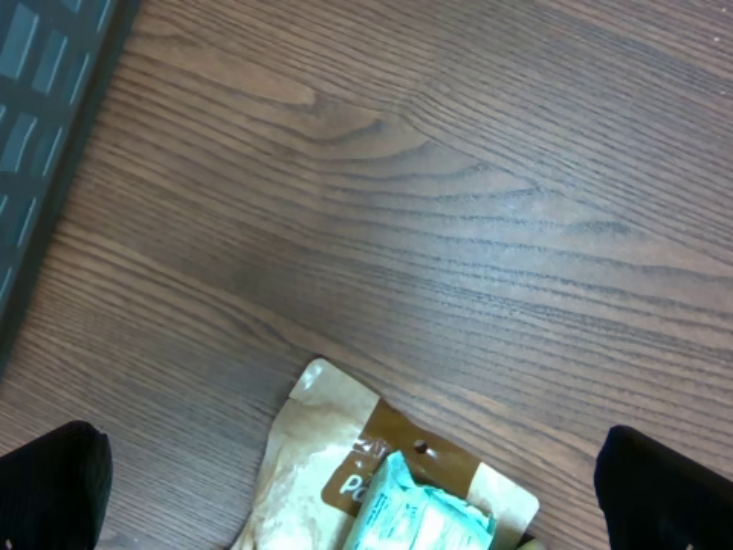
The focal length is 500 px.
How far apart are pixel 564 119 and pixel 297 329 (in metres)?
0.187

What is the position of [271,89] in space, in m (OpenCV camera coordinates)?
(-0.053, -0.102, 0.271)

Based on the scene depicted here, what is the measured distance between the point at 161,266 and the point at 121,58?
11.8 cm

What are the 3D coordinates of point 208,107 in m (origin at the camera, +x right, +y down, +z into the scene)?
(-0.088, -0.093, 0.271)

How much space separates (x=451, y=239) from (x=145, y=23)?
20.7 cm

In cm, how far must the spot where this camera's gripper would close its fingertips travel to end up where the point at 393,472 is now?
17.8

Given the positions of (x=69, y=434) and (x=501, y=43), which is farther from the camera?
(x=501, y=43)

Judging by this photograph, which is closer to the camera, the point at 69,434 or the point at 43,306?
the point at 69,434

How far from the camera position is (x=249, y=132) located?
0.272m

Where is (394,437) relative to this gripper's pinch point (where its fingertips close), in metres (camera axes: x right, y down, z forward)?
(0.021, 0.056, 0.180)

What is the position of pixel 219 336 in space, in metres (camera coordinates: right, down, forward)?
(-0.084, 0.035, 0.280)

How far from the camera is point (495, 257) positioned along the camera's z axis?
11.01 inches

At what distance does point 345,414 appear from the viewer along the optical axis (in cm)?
27.1

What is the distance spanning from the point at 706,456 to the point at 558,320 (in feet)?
0.382

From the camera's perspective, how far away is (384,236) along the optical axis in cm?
27.8

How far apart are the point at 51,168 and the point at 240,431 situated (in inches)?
6.75

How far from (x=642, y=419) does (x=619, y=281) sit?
8.0cm

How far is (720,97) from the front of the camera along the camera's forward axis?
0.277 metres

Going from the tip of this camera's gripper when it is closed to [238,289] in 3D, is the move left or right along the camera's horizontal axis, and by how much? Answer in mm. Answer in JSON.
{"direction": "left", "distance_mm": 67}

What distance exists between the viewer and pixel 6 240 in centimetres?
22.1

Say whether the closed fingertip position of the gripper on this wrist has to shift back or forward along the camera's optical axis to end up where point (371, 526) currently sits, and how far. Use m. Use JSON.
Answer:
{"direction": "forward", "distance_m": 0.156}

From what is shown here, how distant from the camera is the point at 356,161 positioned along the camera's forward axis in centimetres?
27.5

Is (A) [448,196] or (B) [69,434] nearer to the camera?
(B) [69,434]

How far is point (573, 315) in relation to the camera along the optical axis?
0.928ft

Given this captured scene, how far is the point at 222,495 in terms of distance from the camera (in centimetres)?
28.6
